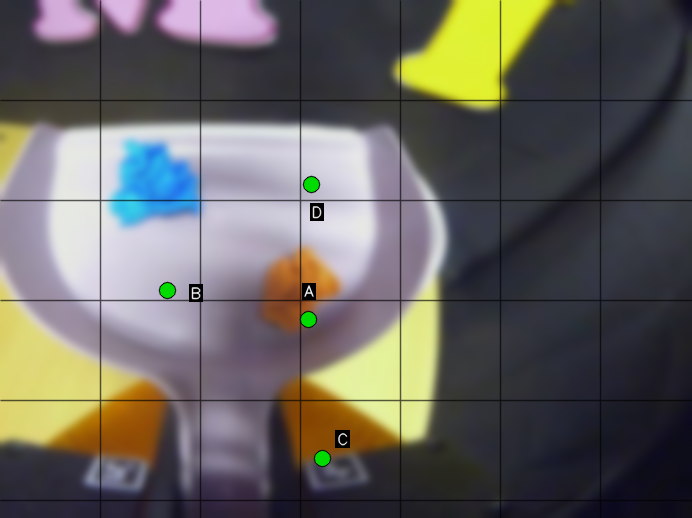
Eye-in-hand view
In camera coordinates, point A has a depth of 15.7 cm.
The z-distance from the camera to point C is 7.5 cm.
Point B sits 13.8 cm from the camera.
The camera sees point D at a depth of 17.0 cm.
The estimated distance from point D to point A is 7.4 cm.
